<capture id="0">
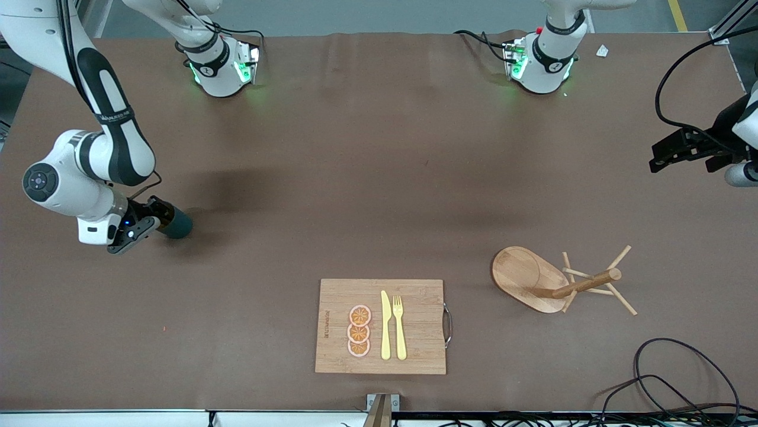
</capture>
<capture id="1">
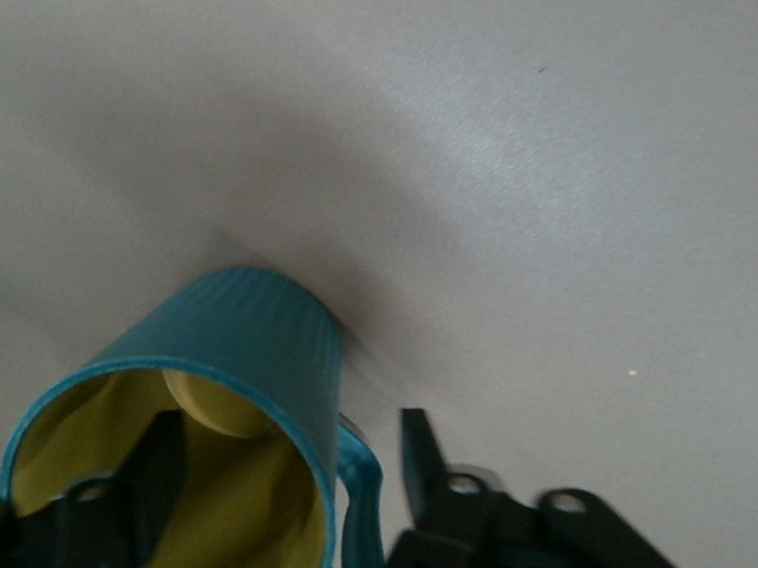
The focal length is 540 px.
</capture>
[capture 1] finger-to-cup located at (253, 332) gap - 3.6 cm.
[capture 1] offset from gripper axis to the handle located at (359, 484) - 2.4 cm to the right, then 4.1 cm down.
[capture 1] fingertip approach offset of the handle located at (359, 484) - 3.9 cm.
